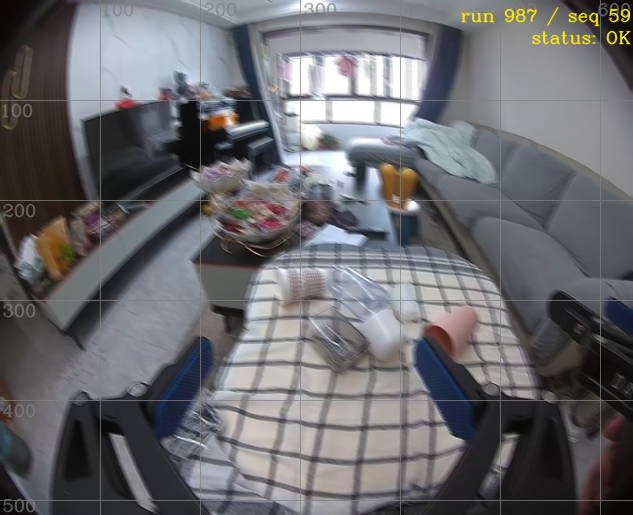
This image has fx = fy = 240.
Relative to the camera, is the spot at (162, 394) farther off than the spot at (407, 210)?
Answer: No
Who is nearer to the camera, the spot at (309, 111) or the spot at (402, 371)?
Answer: The spot at (402, 371)
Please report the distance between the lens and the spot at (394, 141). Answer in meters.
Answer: Approx. 2.43 metres
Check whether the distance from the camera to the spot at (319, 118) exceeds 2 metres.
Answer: Yes
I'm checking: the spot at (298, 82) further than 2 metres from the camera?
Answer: Yes
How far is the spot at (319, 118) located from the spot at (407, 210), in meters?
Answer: Approx. 3.70 metres
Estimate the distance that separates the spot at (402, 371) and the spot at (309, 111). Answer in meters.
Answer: Approx. 4.81 metres
